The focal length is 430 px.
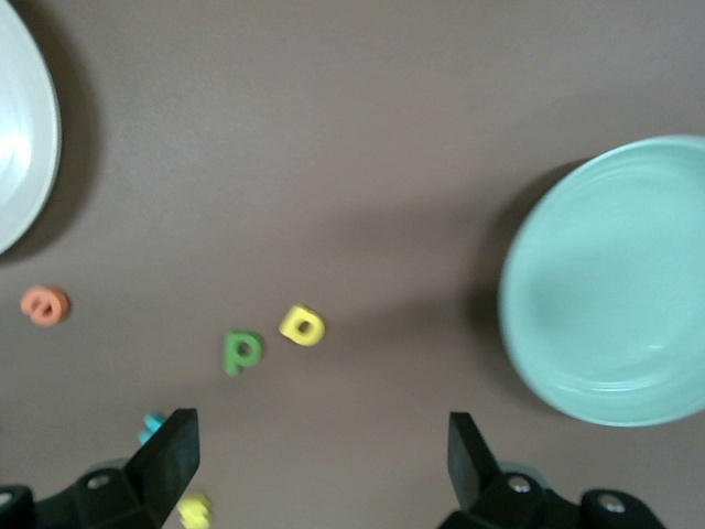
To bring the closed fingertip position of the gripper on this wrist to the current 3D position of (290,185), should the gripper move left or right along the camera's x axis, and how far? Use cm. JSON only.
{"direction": "left", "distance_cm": 3.3}

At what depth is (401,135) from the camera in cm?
28.1

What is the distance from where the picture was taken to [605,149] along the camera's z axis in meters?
0.28

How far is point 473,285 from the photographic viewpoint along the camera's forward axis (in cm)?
30.3

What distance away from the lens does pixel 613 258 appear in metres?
0.30

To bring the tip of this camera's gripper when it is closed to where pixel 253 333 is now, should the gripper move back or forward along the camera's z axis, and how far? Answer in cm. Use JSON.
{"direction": "forward", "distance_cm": 14.2}

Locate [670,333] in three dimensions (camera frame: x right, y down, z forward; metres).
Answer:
(0.231, 0.049, 0.310)

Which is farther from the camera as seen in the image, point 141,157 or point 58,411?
point 58,411

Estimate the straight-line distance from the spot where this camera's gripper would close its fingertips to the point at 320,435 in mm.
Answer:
176

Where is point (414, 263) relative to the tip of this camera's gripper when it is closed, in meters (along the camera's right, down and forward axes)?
(0.052, -0.061, 0.135)

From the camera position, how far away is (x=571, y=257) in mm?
295

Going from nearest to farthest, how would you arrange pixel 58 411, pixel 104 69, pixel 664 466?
pixel 104 69, pixel 58 411, pixel 664 466

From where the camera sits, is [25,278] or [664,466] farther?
[664,466]

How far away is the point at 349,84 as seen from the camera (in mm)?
273

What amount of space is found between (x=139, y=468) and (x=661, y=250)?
336 millimetres

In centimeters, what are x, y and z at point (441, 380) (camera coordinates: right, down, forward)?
(6.4, 8.5, 31.7)

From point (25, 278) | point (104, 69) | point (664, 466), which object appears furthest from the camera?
point (664, 466)

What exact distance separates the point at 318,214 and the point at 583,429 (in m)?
0.26

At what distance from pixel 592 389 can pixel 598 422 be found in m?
0.02

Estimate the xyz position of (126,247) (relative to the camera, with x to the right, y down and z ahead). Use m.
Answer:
(-0.157, -0.013, 0.291)

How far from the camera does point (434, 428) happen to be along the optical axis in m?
0.33

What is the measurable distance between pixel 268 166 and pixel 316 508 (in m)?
0.27

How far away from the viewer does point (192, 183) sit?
11.16 inches

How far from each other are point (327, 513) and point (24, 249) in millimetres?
297

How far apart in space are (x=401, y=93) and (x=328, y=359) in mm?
191

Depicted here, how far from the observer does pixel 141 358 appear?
1.009 feet

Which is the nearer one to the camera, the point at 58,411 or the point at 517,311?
the point at 517,311
